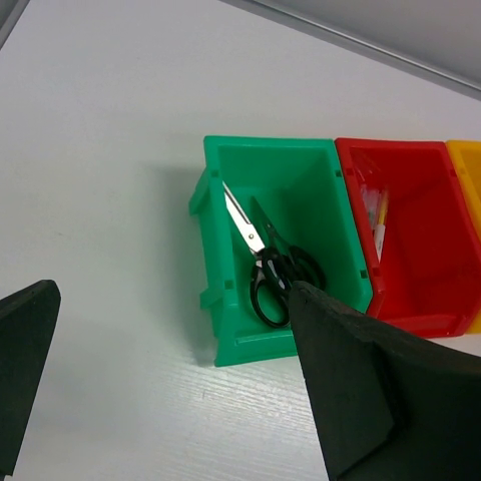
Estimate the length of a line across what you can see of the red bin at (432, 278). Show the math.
Actual size ≈ 17.4 cm
Edges: (401, 141), (438, 335)
Size in the image = √((438 − 401)² + (335 − 141)²) = 197 px
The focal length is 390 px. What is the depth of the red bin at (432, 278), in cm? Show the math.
Depth = focal length × actual size ÷ size in the image = 390 × 17.4 ÷ 197 = 34.4 cm
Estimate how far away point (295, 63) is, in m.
0.456
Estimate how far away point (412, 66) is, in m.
0.511
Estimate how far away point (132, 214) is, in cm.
35.5
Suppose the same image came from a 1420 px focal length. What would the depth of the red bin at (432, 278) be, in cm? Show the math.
Depth = focal length × actual size ÷ size in the image = 1420 × 17.4 ÷ 197 = 125.4 cm
